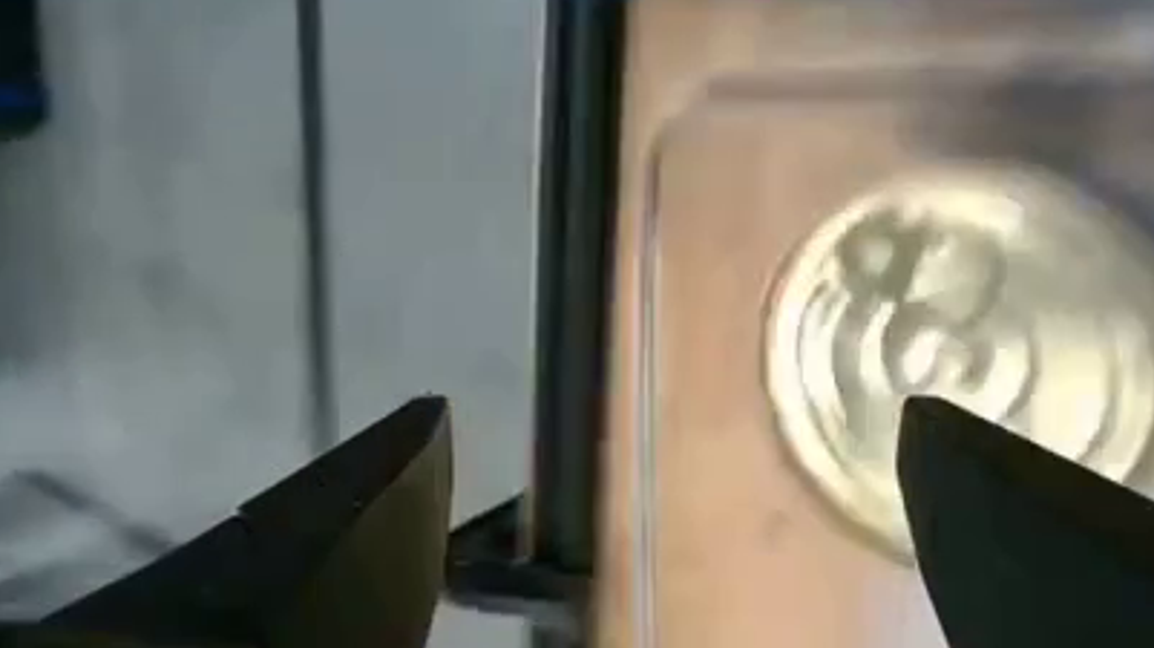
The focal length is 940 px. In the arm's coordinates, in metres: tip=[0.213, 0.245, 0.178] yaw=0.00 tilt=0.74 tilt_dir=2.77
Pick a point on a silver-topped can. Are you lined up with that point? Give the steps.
Silver-topped can: pixel (974, 352)
Going straight down, the gripper lands at: (1031, 302)
Offset right in the picture ≈ -0.013 m
Offset up in the picture ≈ -0.013 m
Picture right, in the arm's axes = (cos(yaw), sin(yaw)) = (cos(0.00), sin(0.00)) = (1.000, 0.000)
Picture up, in the arm's axes = (-sin(yaw), cos(yaw)) = (0.000, 1.000)
Move = offset right × picture right + offset up × picture up = -0.013 × (1.000, 0.000) + (-0.013) × (0.000, 1.000) = (-0.013, -0.013) m
New position = tip + move = (0.213, 0.245) + (-0.013, -0.013) = (0.200, 0.232) m
Distance to move = √((-0.013)² + (-0.013)²) = 0.018 m
Lined up (within 0.02 m)? 0.018 < 0.02, so yes
